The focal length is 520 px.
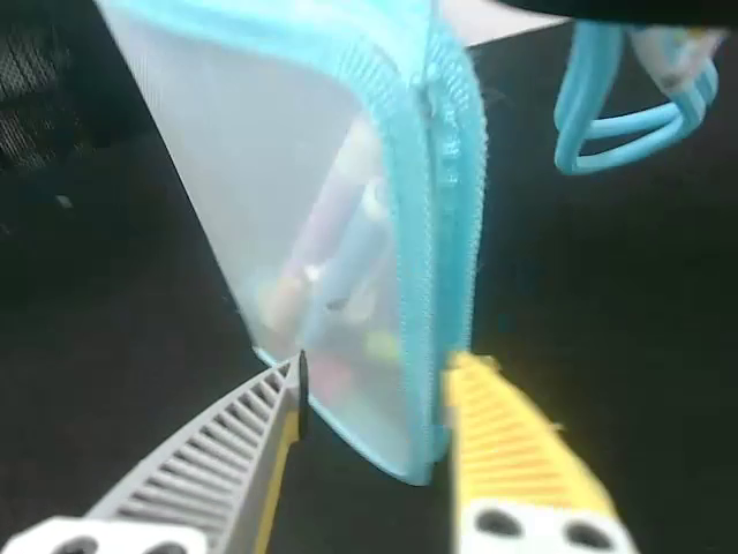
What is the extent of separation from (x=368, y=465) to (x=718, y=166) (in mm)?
361

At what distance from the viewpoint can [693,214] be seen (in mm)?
378

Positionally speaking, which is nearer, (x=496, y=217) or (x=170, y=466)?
(x=170, y=466)

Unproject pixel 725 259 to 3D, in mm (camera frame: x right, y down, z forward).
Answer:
(245, -7, 349)

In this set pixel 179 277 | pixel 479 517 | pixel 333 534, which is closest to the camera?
pixel 479 517

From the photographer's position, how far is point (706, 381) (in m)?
0.291

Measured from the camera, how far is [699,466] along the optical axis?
10.29 inches

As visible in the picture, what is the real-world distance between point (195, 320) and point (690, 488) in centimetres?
28.3

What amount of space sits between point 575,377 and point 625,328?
5.1 centimetres

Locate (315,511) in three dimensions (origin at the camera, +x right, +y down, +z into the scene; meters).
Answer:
(-0.019, 0.114, 0.249)

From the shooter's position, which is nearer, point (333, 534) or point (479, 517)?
point (479, 517)

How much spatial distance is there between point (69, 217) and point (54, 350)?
0.404 feet

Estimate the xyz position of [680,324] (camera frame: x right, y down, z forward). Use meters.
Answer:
(0.194, 0.033, 0.315)

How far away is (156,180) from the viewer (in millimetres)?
422

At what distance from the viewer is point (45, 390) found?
0.975 ft

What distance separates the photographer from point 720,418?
277mm

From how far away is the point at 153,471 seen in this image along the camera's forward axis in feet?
0.288

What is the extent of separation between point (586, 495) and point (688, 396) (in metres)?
0.257

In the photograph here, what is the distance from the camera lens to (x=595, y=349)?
306mm

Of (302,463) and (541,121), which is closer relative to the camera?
(302,463)

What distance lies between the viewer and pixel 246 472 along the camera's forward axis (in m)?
0.091

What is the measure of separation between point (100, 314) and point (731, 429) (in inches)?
14.41

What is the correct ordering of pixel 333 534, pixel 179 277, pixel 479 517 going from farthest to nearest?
pixel 179 277 > pixel 333 534 > pixel 479 517
